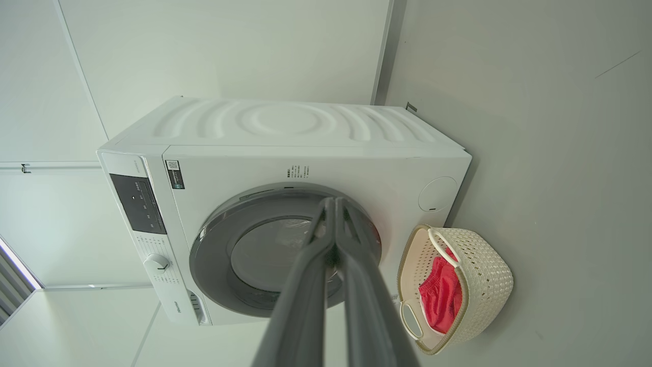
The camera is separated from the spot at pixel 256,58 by 34 inches.
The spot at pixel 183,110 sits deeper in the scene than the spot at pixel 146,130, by 5 inches.
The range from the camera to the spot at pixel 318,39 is 34 inches.
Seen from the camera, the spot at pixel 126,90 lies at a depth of 34 inches.
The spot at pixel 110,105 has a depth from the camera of 35 inches.
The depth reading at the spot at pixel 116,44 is 31 inches.
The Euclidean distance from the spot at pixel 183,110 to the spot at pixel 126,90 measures 16 inches.
